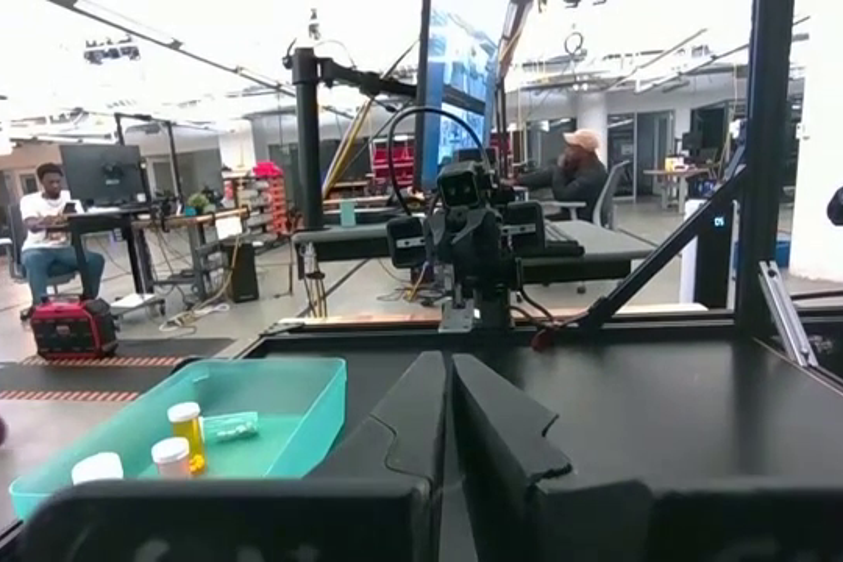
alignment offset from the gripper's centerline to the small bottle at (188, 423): left: 20.0cm, down: 21.0cm
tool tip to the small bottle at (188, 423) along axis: 27.8cm
